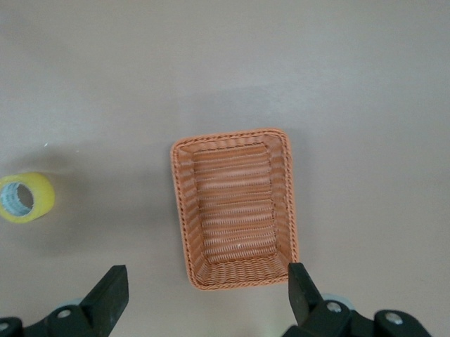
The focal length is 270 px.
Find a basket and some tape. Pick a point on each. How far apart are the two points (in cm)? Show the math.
Basket: pixel (233, 177), depth ~ 59.1 cm
Tape: pixel (27, 193), depth ~ 59.8 cm
Offset in the image plane ~ 46.0 cm
Depth offset = 59.8 - 59.1 = 0.7 cm
Distance = sqrt(offset in the image plane**2 + depth offset**2) = sqrt(46.0**2 + 0.7**2) = 46.0 cm
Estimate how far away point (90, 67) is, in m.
0.57
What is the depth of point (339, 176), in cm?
58.7
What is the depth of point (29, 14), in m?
0.56
